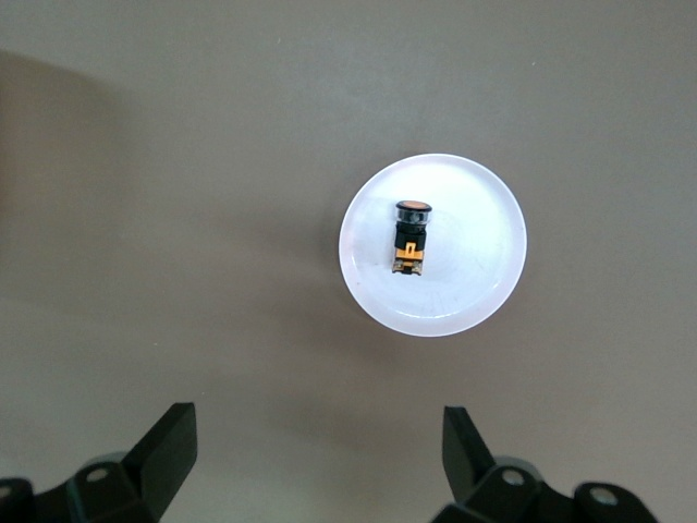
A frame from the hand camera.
Along the camera's viewing axis, the point at <187, 387> is 49cm out.
From the viewpoint of this photo, the point at <51, 302> is 47cm away.
The camera sees the point at <547, 287> at a depth of 44cm.
As the crow flies, the point at <187, 387> to the point at <547, 287> is 42cm.
The range from the camera to the point at <61, 267> is 46cm.
